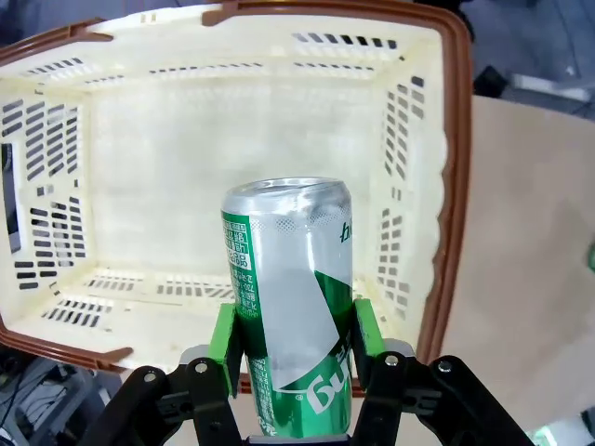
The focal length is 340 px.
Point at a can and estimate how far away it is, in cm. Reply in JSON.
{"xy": [288, 228], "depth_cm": 11.3}
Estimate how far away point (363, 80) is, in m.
0.34
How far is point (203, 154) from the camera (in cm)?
37.5
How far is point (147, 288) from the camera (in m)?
0.35
